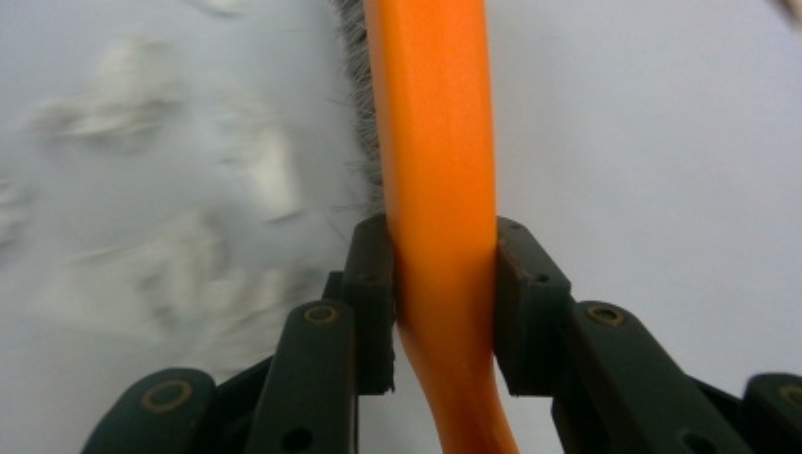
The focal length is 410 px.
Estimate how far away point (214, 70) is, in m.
0.158
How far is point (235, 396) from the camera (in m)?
0.064
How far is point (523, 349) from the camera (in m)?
0.077
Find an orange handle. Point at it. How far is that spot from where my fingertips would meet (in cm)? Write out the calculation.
Where the fingertips would meet: at (432, 250), depth ≈ 11.2 cm
Orange handle: at (426, 40), depth ≈ 7.8 cm
Forward = object depth - fingertip depth = 7.8 - 11.2 = -3.4 cm
Right of the fingertips ≈ -0.4 cm
Down from the fingertips ≈ -4.2 cm
Distance = √(forward² + right² + down²) = √((-3.4)² + (-0.4)² + (-4.2)²) = 5.4 cm
